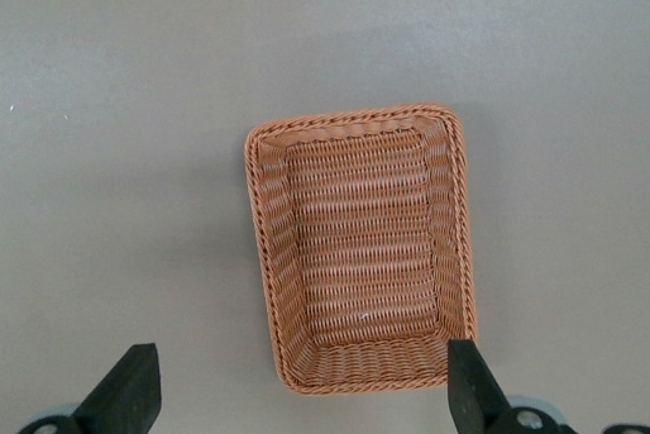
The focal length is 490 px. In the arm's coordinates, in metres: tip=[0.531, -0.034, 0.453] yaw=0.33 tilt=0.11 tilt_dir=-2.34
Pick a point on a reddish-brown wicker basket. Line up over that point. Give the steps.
Reddish-brown wicker basket: at (361, 206)
Spot straight below the gripper: (359, 160)
Gap right in the picture ~ 0.002 m
Gap up in the picture ~ -0.058 m
Picture right, in the arm's axes = (cos(yaw), sin(yaw)) = (cos(0.33), sin(0.33)) = (0.946, 0.324)
Picture up, in the arm's axes = (-sin(yaw), cos(yaw)) = (-0.324, 0.946)
Move = gap right * picture right + gap up * picture up = 0.002 * (0.946, 0.324) + (-0.058) * (-0.324, 0.946) = (0.021, -0.054) m
Goal = tip + move = (0.531, -0.034) + (0.021, -0.054) = (0.552, -0.088) m
Distance to move = sqrt(0.021**2 + (-0.054)**2) = 0.058 m
Lined up already (within 0.02 m)? 0.058 >= 0.02, so no
